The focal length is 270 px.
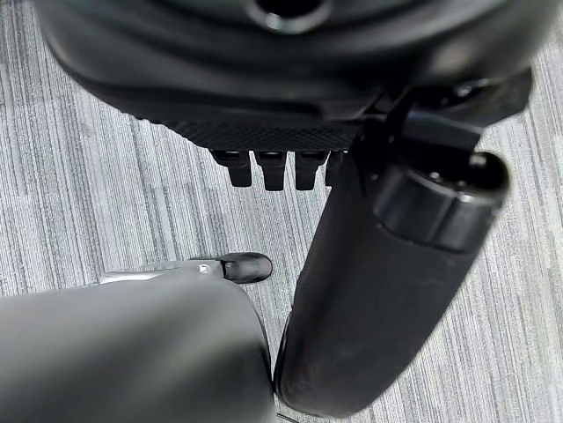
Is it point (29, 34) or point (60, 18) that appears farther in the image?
point (29, 34)

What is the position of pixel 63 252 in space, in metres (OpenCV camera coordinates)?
(-0.502, 0.063, 0.583)

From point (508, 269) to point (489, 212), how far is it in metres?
0.920

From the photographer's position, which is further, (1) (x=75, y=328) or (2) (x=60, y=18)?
(1) (x=75, y=328)

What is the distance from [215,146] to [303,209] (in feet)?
1.927

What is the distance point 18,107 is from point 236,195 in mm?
505

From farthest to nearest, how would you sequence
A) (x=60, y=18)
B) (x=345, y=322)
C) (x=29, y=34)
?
(x=29, y=34) → (x=345, y=322) → (x=60, y=18)

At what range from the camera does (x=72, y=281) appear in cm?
58.4

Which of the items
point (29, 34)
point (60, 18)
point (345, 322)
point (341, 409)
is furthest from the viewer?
point (29, 34)

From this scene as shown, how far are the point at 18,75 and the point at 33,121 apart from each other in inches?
4.38

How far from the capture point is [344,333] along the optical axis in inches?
2.60

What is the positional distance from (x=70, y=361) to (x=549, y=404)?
3.746 feet

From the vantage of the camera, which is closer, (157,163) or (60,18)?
(60,18)

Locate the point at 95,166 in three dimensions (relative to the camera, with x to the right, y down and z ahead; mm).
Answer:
(-446, -126, 601)

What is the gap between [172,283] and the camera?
0.150 m

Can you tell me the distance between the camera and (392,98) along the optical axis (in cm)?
4.9

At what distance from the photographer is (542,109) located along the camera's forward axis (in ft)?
2.689

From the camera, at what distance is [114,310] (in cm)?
11.6

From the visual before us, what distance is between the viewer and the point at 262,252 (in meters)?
0.651

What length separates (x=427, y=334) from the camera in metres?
0.063

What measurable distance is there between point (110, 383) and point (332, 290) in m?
0.064

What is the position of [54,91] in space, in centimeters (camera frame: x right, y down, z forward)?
(-53.6, -29.5, 59.3)

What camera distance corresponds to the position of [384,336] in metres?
0.064
